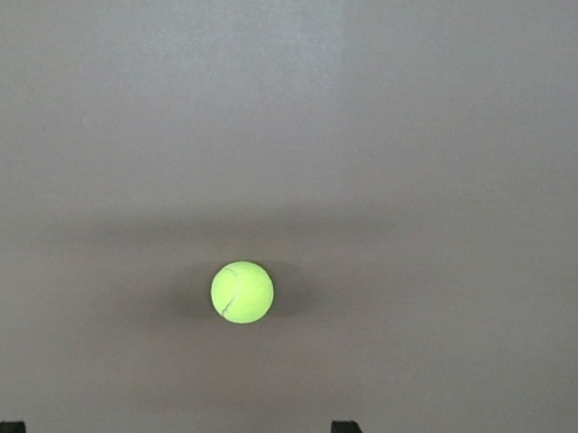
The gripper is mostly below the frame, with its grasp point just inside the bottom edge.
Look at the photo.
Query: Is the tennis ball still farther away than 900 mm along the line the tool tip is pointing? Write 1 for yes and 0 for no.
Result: 0
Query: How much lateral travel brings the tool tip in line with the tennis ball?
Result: 39 mm to the right
